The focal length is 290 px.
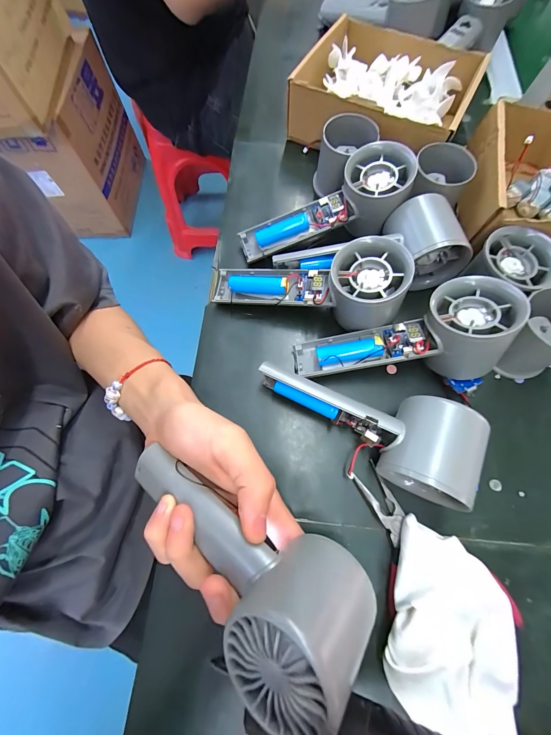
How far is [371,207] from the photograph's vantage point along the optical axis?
249 millimetres

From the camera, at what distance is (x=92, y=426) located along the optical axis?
325 millimetres

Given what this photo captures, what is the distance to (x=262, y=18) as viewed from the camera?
2.034 ft

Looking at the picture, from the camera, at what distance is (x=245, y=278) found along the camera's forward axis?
253mm

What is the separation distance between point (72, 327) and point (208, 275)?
0.885m

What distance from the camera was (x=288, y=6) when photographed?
51.9 centimetres

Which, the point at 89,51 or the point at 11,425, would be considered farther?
the point at 89,51

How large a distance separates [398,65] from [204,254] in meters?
0.916

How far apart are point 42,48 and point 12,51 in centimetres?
16.4

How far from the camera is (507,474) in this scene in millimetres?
220

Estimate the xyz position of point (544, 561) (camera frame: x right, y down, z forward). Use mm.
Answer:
(185, 133, 201)

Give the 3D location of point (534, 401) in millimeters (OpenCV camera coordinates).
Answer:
(209, 27, 236)

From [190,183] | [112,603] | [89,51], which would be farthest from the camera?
[190,183]

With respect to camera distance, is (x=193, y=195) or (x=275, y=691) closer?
(x=275, y=691)

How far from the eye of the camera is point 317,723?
0.111 metres

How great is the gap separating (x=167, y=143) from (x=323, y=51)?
70.3cm

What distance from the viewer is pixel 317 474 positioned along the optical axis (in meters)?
0.224

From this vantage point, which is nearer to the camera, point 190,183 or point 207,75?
point 207,75

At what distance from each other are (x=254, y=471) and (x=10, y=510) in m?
0.235

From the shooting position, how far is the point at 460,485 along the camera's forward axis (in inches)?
6.55

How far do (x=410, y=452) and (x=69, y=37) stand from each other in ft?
4.803

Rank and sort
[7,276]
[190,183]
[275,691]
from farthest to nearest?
[190,183]
[7,276]
[275,691]

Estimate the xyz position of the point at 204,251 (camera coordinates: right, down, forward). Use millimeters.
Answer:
(-274, -446, 1125)
